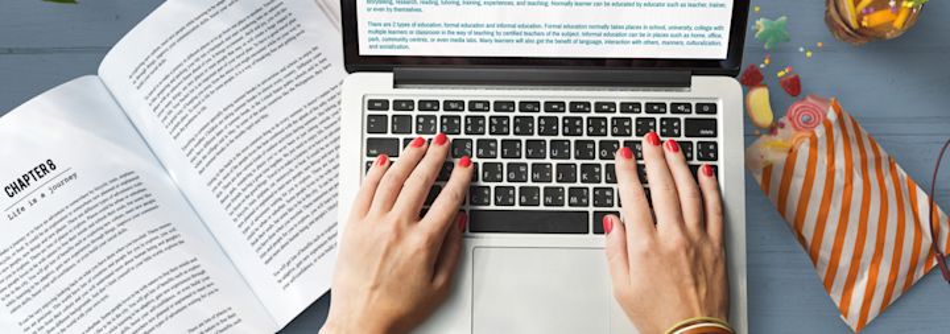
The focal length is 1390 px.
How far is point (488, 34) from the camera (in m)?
1.092
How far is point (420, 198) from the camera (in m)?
1.079
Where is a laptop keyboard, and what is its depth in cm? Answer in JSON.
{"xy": [540, 152], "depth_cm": 109.0}
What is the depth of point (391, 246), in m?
1.079
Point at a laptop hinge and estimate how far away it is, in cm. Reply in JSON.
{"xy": [541, 75], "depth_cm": 110.2}
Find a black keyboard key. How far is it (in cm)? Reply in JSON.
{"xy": [528, 222], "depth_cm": 108.4}
